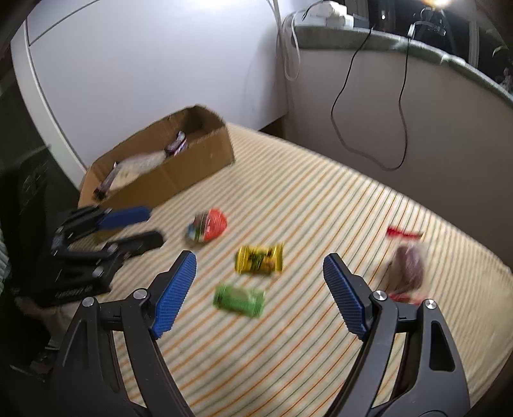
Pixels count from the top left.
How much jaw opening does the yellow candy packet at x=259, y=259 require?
1.1in
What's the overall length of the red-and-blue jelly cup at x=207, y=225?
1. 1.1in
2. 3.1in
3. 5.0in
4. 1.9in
4.
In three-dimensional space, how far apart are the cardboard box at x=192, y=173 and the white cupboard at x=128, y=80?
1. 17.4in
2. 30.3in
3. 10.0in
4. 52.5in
3.
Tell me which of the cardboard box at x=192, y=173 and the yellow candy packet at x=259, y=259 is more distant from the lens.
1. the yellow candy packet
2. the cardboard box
2.
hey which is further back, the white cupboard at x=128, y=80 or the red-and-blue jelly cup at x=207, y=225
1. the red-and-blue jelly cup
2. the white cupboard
2.
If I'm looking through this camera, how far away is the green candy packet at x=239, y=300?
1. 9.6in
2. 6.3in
2.
